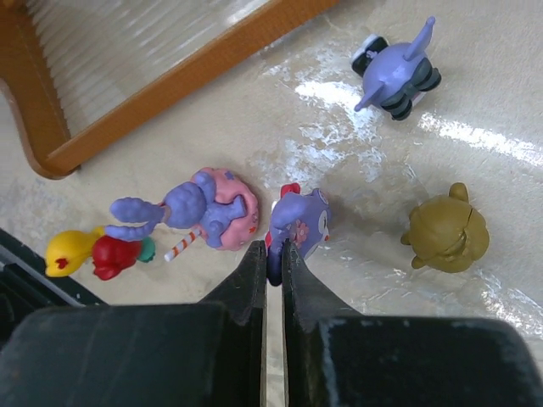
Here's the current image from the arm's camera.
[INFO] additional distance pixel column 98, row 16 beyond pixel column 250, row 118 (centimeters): 5.0
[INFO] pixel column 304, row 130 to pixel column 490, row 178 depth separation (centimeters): 4.3
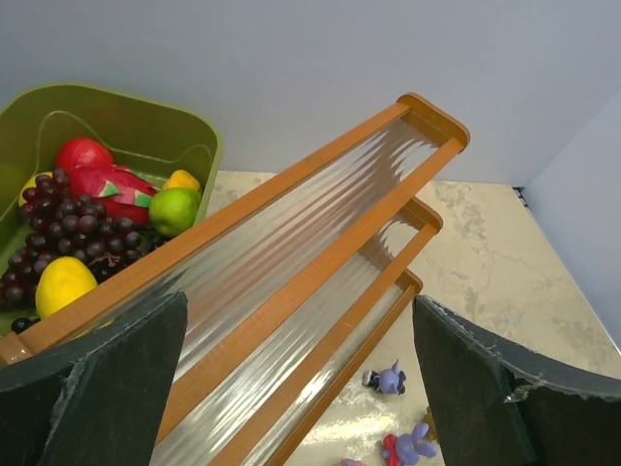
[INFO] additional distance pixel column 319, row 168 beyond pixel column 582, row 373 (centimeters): 31.0
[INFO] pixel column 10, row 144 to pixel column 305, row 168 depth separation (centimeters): 13.7
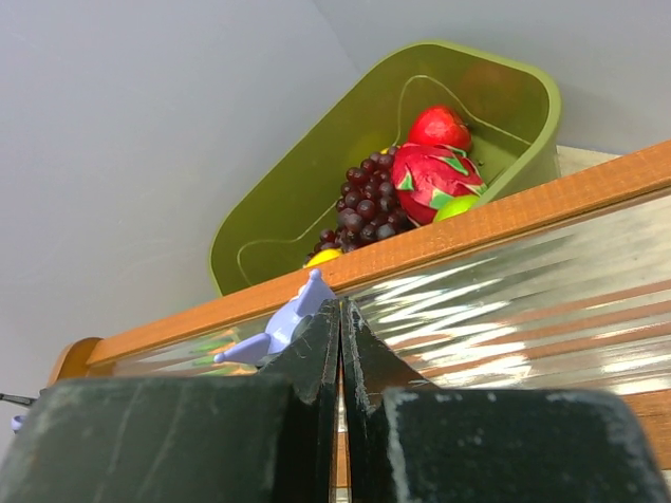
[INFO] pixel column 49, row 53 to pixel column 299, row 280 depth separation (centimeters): 21.7
